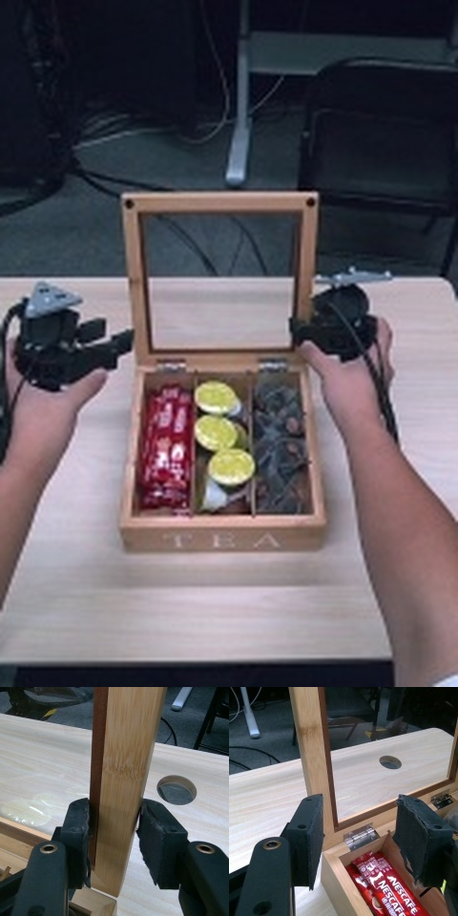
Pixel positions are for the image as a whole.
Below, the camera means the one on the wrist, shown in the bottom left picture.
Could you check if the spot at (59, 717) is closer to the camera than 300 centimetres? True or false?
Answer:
true
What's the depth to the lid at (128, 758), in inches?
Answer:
Its depth is about 2.7 inches.
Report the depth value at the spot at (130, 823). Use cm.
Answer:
It's 8.7 centimetres away.
